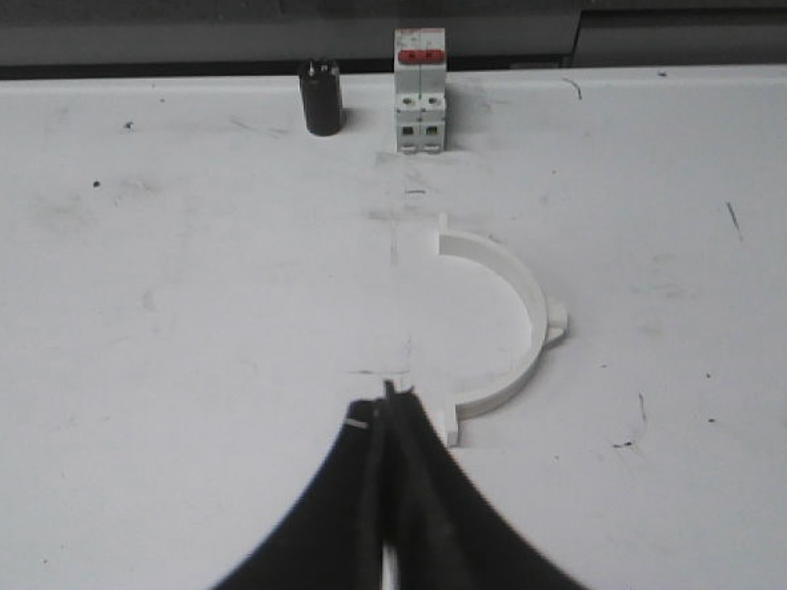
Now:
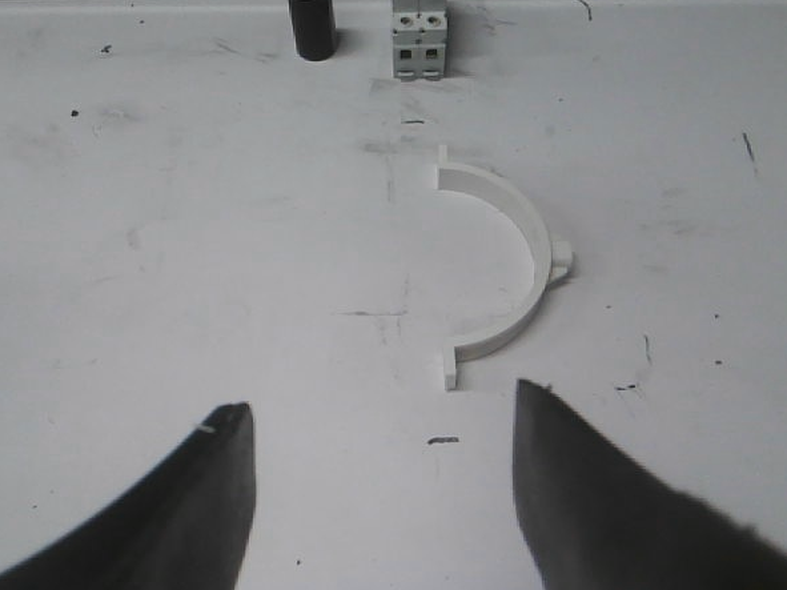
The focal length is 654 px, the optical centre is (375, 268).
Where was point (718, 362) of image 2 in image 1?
[711, 421]
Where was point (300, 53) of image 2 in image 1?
[309, 130]
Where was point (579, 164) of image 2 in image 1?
[573, 231]
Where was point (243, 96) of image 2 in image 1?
[255, 168]
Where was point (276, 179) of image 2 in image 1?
[285, 244]
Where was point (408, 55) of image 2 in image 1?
[410, 131]
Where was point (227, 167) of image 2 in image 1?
[239, 233]
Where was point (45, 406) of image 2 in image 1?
[59, 463]
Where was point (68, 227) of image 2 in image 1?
[87, 289]
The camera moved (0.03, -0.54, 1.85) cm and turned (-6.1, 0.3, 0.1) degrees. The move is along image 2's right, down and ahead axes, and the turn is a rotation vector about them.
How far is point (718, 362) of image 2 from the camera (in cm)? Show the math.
Match in image 1: (711, 421)
Lens distortion: small
Corrected for the turn = (711, 421) rotated by (6.1, -0.3, -0.1) degrees = (701, 348)
Shift in x = 701 - 718 = -17 px
Pixels from centre = 701 - 375 = 326 px
Depth = (focal length * move right - pixels from centre * move ahead) / shift = (654 * 0.03 - 326 * 1.85) / (-17) = (19.62 - 603.1) / (-17) = -583.48 / (-17) = 34.3 cm
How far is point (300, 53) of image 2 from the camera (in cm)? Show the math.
Match in image 1: (309, 130)
Lens distortion: small
Corrected for the turn = (309, 130) rotated by (6.1, -0.3, -0.1) degrees = (303, 55)
Shift in x = 303 - 300 = 3 px, too small to triangulate
Depth by eye ~ 47.1 cm
